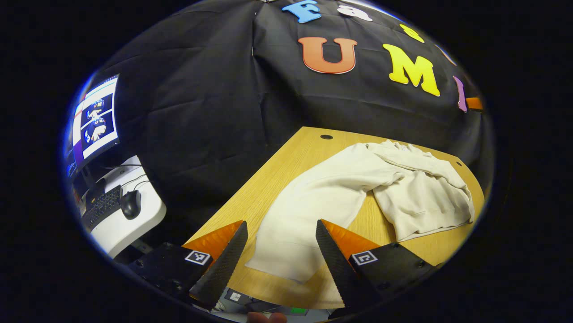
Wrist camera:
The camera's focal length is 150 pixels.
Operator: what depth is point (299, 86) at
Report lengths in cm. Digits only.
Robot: 61.0
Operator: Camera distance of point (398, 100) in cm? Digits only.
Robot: 46.6
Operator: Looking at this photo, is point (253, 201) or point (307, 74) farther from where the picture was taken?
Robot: point (307, 74)
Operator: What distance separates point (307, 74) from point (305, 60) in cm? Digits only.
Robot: 9.7
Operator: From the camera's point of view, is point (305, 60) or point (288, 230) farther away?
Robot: point (305, 60)
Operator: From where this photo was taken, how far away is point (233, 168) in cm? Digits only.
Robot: 69.7
